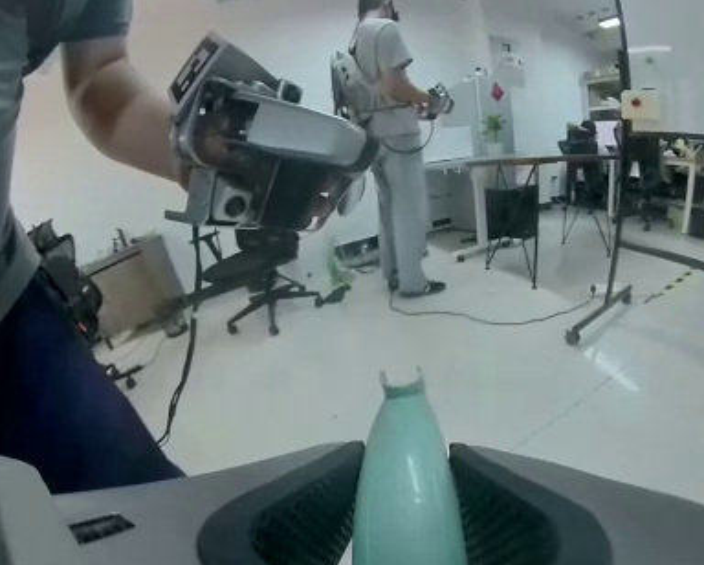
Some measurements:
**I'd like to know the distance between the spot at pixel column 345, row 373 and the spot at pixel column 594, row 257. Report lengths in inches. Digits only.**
80.3

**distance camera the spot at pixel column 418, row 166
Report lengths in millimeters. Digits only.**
1519

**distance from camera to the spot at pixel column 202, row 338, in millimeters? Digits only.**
2058

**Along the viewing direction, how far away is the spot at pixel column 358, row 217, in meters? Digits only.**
2.942

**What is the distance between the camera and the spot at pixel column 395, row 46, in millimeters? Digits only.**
1160

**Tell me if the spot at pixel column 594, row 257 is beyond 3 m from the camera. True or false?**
False.

